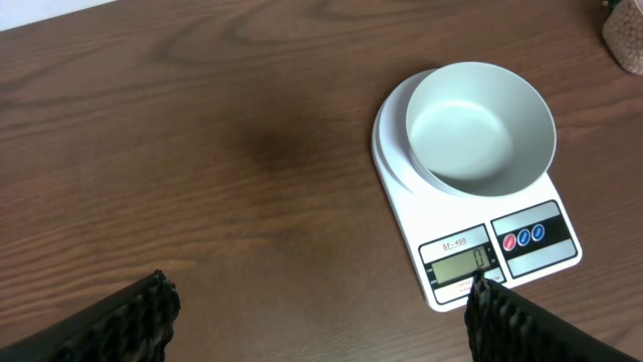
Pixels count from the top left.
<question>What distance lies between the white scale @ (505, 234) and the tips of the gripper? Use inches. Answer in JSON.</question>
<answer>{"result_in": 10.4}</answer>
